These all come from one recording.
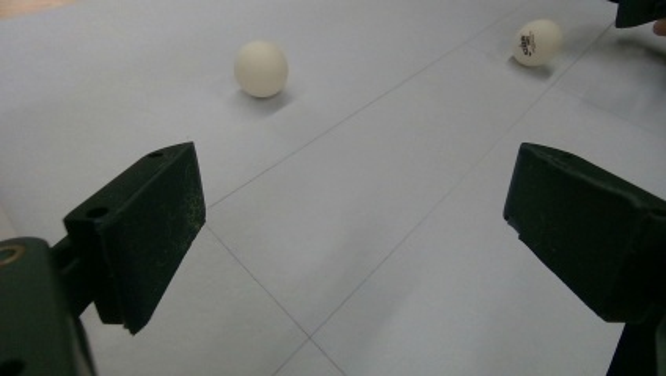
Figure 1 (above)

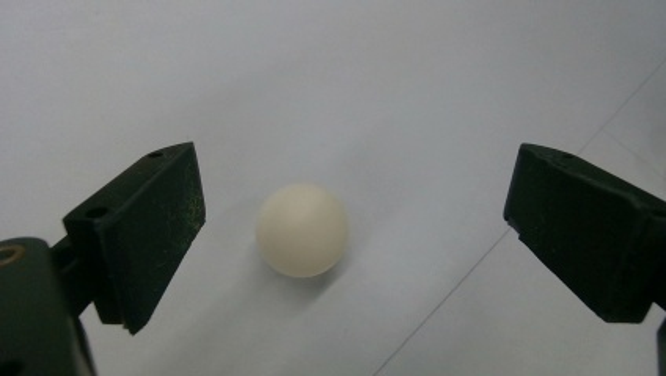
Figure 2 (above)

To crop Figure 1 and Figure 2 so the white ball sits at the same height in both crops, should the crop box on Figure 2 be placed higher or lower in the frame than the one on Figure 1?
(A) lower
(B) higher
A
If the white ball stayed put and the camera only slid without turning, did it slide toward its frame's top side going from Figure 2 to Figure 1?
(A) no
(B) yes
A
